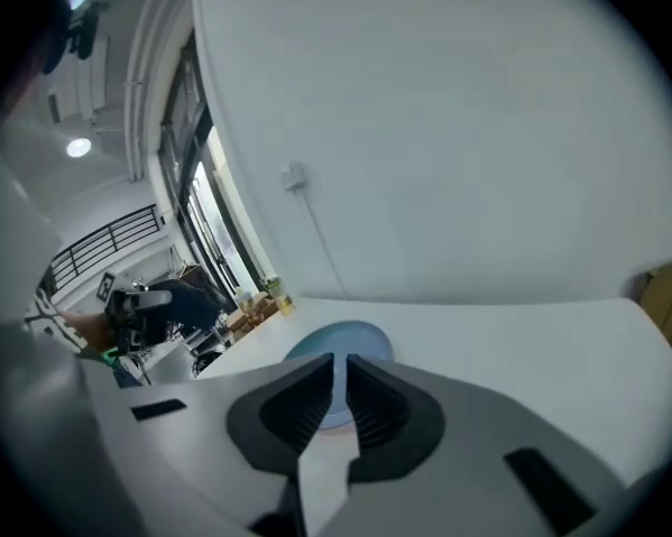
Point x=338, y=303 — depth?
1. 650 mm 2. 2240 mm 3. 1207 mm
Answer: 1
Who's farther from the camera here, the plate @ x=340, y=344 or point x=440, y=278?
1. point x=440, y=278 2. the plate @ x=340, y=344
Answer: 1
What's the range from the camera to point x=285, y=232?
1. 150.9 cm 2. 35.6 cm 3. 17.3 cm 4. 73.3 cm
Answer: 4
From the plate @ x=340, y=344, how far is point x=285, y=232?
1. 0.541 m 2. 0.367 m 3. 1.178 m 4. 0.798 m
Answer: 1
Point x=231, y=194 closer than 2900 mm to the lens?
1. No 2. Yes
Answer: 2
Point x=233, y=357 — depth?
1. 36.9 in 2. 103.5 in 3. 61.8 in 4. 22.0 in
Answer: 4
